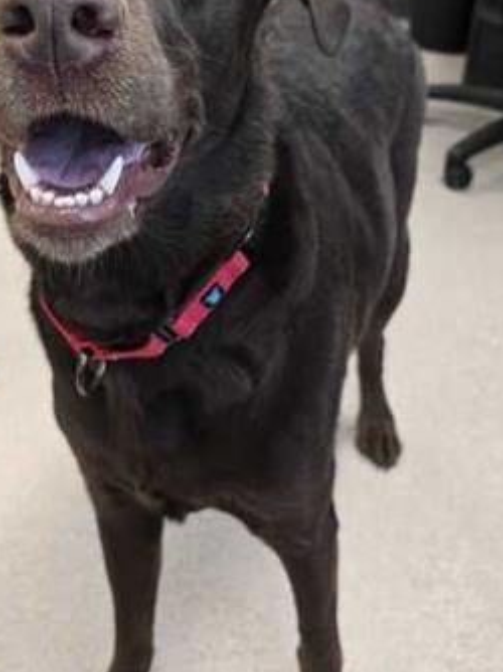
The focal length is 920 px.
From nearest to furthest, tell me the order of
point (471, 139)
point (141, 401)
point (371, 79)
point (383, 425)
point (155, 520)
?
point (141, 401)
point (155, 520)
point (371, 79)
point (383, 425)
point (471, 139)

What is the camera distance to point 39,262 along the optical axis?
0.87 metres

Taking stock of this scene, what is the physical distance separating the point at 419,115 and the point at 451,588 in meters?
0.70

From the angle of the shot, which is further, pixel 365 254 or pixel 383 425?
pixel 383 425

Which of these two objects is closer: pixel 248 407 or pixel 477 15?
pixel 248 407

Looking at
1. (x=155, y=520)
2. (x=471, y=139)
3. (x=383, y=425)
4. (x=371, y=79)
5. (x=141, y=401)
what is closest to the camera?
(x=141, y=401)

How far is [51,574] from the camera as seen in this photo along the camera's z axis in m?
1.35

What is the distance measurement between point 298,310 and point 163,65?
0.31 m

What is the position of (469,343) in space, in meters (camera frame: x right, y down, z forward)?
(0.43, 0.01, 1.87)

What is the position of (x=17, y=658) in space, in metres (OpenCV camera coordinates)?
(-0.31, 0.42, 1.24)

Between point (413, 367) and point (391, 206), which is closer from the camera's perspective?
point (391, 206)

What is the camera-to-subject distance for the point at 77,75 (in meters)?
0.65

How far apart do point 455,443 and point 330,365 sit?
725 mm

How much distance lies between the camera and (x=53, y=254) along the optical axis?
2.47ft

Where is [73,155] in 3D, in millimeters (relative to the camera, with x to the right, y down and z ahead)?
(-151, -153, 764)

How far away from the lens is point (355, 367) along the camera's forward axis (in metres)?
1.67

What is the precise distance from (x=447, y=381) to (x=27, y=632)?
0.89m

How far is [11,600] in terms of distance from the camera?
1312mm

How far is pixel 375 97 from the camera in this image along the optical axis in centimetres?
126

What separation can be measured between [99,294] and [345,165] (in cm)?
41

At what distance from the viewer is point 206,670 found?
1247 mm

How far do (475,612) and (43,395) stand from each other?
2.63 feet

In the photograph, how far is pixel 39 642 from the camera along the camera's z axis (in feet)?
4.14
